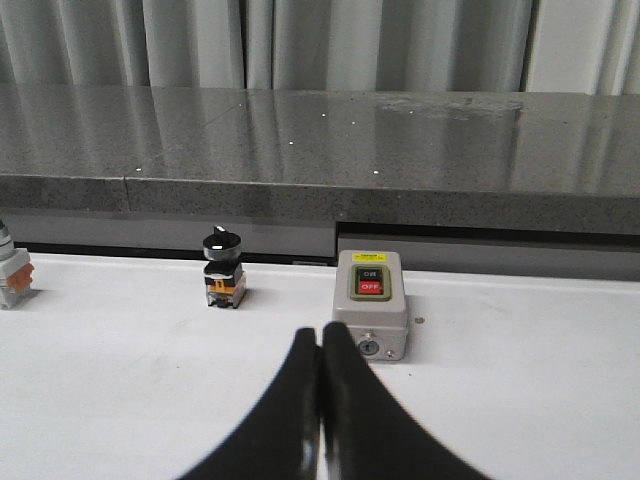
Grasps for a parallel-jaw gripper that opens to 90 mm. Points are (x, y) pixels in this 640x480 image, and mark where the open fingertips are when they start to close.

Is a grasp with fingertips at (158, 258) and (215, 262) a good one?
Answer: No

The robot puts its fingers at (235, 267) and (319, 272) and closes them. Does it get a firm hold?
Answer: No

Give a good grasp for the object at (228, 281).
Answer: [[193, 267], [253, 260]]

